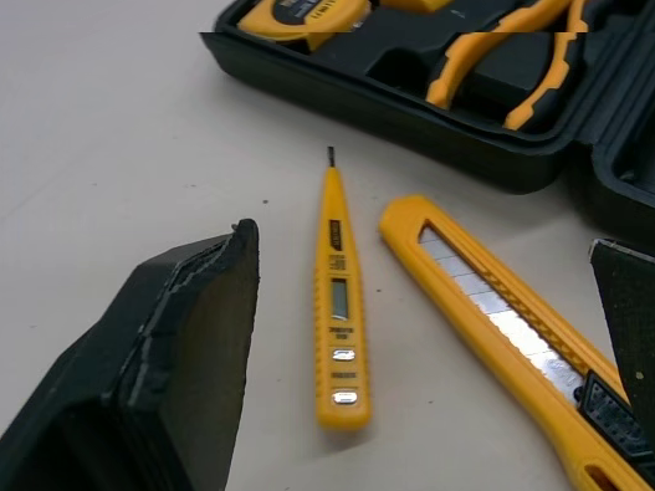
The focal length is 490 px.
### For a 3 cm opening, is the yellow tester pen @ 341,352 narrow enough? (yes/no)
Yes

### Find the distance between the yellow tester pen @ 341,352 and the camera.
0.18 m

